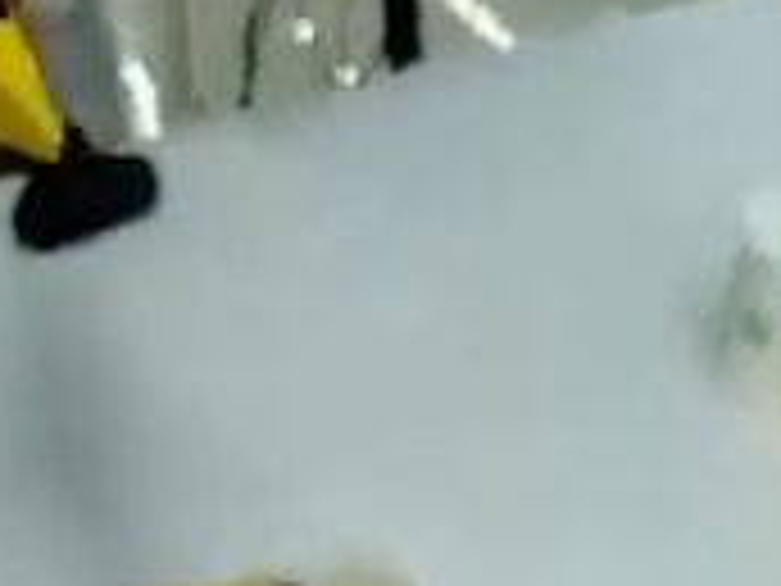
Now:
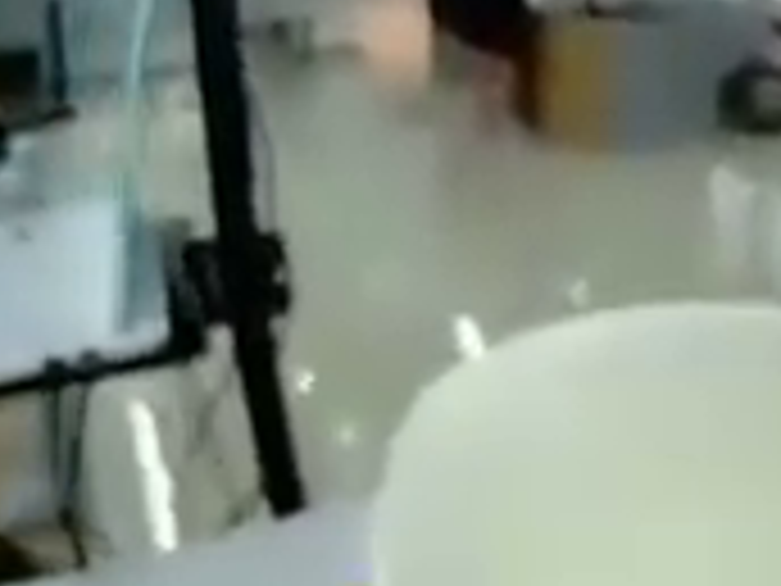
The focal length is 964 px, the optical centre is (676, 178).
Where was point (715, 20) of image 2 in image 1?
out of view
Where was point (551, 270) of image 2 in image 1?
out of view
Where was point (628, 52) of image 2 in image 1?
out of view
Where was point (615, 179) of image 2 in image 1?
out of view
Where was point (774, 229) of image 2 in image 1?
out of view
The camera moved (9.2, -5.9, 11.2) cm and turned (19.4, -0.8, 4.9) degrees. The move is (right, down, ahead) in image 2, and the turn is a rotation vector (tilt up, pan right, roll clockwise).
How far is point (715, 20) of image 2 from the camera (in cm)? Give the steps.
In image 1: out of view, so can't triangulate
Depth ≈ 553.5 cm
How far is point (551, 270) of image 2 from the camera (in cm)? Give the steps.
In image 1: out of view, so can't triangulate
Depth ≈ 361.4 cm
